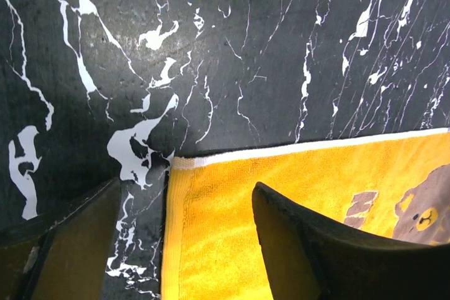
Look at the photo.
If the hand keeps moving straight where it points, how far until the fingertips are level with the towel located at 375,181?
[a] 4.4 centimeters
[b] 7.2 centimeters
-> b
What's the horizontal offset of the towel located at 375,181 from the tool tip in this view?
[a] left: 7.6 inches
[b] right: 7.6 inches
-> b
